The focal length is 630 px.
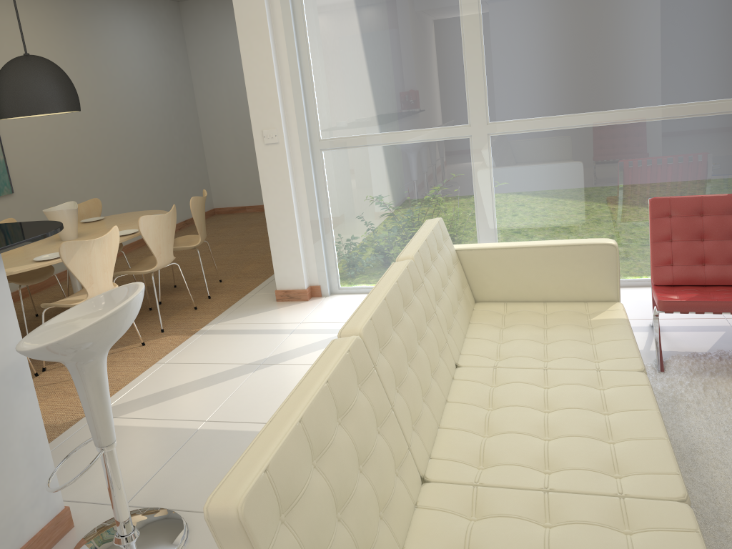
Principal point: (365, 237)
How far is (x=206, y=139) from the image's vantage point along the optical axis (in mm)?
9673

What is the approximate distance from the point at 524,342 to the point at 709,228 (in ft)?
4.94

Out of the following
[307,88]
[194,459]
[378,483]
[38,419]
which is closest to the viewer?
[378,483]

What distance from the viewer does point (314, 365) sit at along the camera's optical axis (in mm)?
1648

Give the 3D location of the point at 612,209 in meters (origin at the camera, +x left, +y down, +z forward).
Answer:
(-1.76, -0.20, 4.51)

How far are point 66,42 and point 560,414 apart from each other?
686cm

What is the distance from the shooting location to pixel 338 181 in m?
5.00

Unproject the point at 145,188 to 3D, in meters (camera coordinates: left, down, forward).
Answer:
(2.88, -0.64, 8.27)

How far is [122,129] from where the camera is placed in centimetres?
789

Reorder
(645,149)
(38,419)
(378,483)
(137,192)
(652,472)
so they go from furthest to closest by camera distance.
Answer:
(137,192) > (645,149) > (38,419) > (652,472) > (378,483)

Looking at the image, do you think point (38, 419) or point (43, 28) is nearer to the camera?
point (38, 419)

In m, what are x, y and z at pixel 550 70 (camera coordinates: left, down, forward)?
(-1.28, -1.16, 4.39)

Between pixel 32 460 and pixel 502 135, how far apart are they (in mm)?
3515

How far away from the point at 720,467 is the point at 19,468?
268 cm

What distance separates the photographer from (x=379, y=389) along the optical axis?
1812 millimetres

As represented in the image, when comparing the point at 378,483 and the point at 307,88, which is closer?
the point at 378,483

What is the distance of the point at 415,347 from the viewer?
2.22 meters

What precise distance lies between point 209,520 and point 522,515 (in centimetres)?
95

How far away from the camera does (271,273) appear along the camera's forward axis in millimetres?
6130

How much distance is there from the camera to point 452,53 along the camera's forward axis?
4537mm

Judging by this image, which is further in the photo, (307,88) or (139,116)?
(139,116)

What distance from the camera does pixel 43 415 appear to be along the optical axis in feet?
12.0

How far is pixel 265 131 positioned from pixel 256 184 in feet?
15.9
